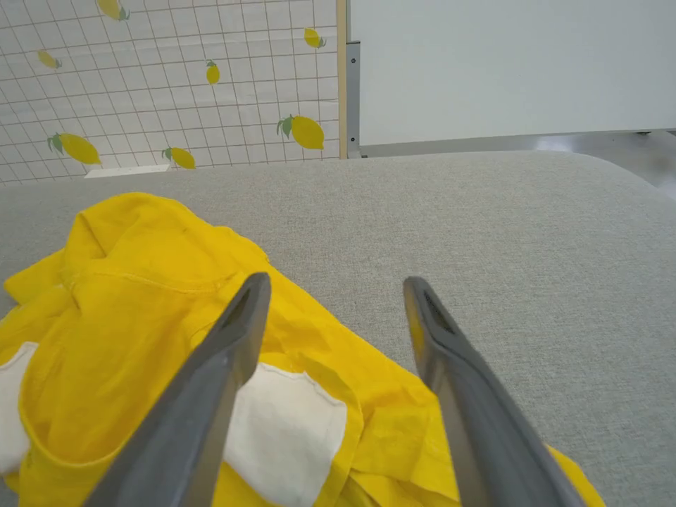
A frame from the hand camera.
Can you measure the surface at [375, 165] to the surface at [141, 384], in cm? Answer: 33.6
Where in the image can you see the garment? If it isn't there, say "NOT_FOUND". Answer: [141, 282]
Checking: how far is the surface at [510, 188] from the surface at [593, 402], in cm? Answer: 22.8
